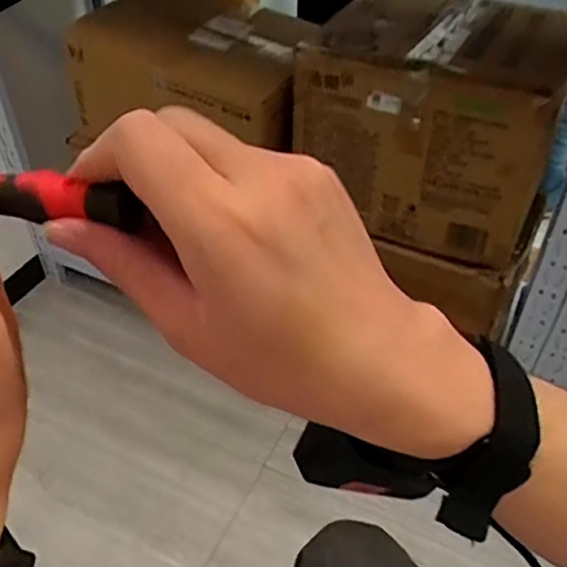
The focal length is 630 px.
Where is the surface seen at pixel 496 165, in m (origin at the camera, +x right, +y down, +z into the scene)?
(0.292, -0.161, 0.857)

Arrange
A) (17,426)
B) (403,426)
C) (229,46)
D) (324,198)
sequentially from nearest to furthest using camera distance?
(324,198), (403,426), (17,426), (229,46)

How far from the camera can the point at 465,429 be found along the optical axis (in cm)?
22.5

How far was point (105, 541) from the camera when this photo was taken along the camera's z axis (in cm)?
116.7

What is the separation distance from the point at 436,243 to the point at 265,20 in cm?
55.8

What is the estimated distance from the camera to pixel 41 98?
122.9 cm

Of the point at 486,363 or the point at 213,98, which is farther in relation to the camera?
the point at 213,98

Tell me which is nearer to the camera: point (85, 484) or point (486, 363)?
point (486, 363)

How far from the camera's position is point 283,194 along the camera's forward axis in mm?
186

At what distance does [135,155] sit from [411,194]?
0.830 metres

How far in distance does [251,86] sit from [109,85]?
0.279m

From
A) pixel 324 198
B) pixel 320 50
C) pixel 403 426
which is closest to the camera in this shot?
pixel 324 198

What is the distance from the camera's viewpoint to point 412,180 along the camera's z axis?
95.9 cm

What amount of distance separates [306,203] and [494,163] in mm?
739

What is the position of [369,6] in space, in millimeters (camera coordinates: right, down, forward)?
(157, -506, 1148)

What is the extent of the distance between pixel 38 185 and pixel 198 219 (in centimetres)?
7.2

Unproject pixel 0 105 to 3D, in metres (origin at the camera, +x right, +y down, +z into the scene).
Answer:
(-0.589, -0.371, 1.313)

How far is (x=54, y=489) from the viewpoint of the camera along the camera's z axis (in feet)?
4.052

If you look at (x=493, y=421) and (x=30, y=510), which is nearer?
(x=493, y=421)

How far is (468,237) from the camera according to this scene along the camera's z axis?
971mm

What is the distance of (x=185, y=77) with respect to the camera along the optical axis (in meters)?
1.010

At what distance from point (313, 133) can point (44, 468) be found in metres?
0.848

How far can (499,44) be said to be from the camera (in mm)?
893
